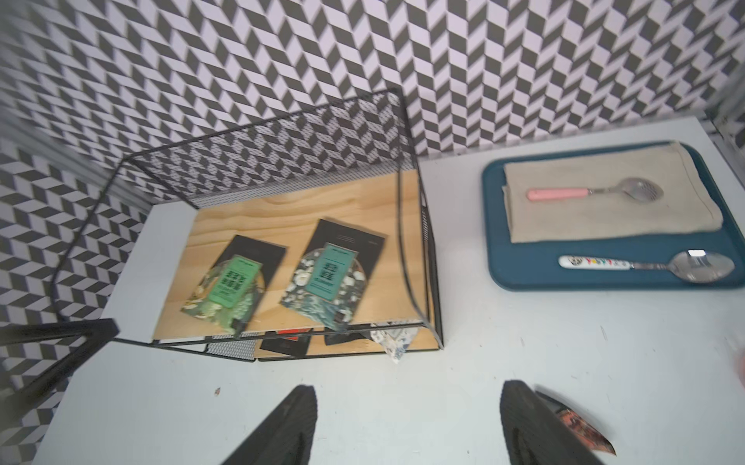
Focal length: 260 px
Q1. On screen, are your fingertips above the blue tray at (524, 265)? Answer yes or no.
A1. no

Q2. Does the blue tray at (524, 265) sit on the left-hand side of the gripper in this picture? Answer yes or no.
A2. no

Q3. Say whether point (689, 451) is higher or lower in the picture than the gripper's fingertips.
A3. lower

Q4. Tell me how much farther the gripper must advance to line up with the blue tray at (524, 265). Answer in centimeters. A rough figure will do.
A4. 27 cm

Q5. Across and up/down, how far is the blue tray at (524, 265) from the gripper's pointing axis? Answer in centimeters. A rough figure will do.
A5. 20 cm to the right, 12 cm down

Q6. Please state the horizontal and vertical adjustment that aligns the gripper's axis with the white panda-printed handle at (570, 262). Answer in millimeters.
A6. 257 mm to the right, 103 mm down

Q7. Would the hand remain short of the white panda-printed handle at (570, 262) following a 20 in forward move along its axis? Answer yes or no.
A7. no

